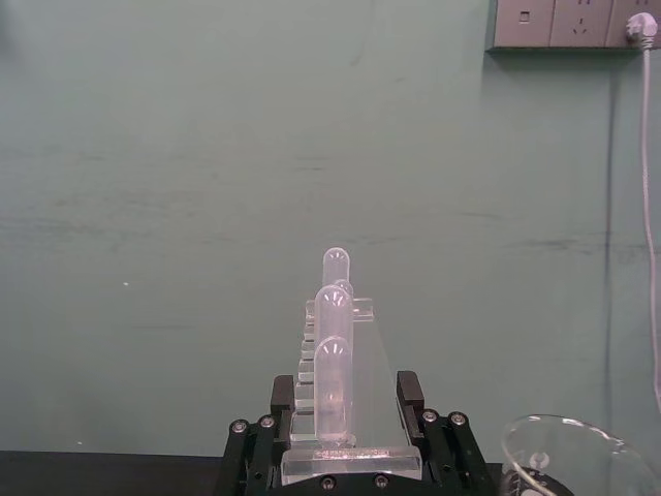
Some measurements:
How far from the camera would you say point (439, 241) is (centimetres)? 71.8 centimetres
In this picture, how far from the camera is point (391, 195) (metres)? 0.700 metres
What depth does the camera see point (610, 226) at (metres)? 0.706 metres
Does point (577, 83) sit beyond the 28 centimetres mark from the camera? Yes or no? yes
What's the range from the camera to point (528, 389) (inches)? 31.3 inches
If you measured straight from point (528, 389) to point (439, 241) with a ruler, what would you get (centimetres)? 35.9 centimetres
